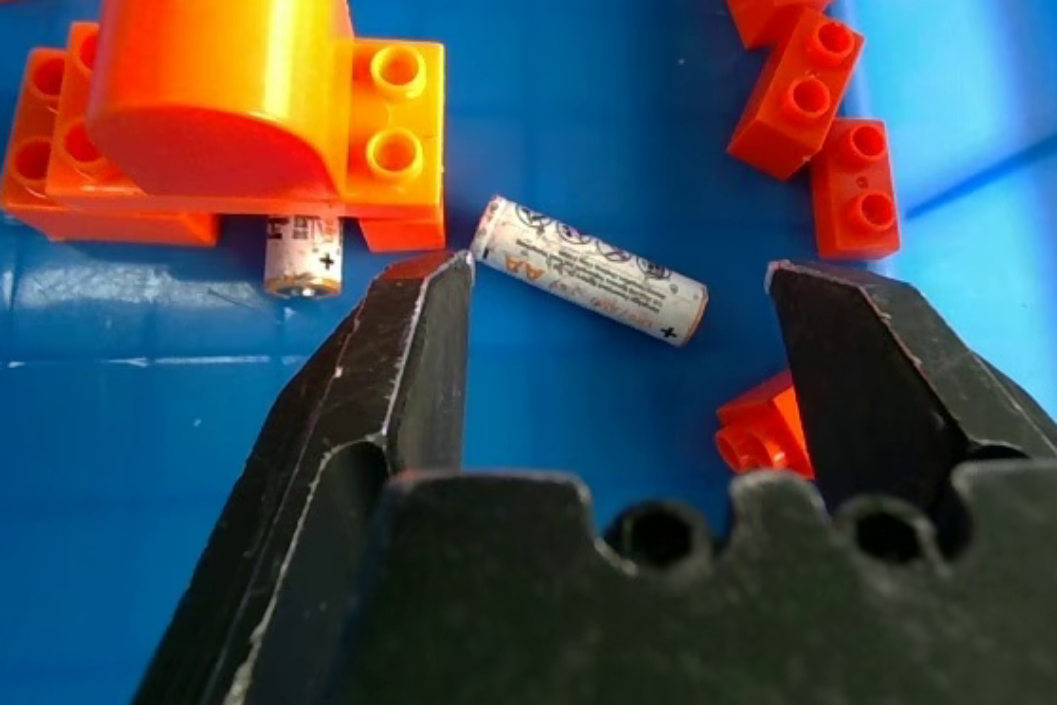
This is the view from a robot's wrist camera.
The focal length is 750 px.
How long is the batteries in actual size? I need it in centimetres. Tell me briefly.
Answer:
4.7 cm end to end.
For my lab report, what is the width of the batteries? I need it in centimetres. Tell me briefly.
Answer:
Approximately 1.4 cm.
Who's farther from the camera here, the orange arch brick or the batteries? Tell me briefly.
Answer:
The batteries, by depth.
